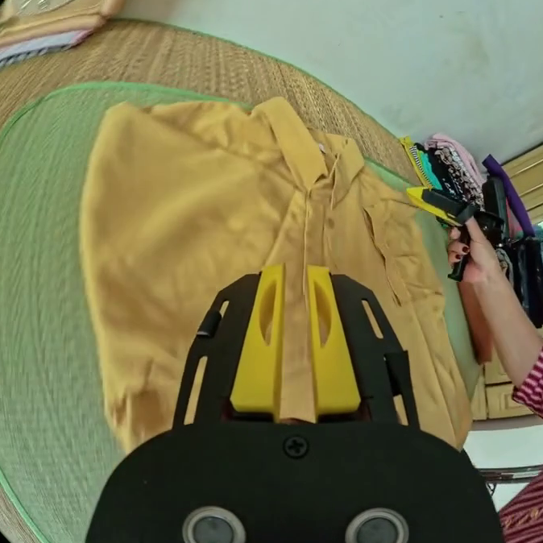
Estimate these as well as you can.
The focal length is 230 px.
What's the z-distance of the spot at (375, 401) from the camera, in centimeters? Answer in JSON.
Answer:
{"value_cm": 5.7}
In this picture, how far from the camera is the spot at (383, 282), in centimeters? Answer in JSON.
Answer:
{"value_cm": 31.5}
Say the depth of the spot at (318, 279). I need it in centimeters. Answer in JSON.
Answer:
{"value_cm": 11.0}
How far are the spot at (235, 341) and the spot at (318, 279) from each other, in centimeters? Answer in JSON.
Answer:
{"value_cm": 5.1}
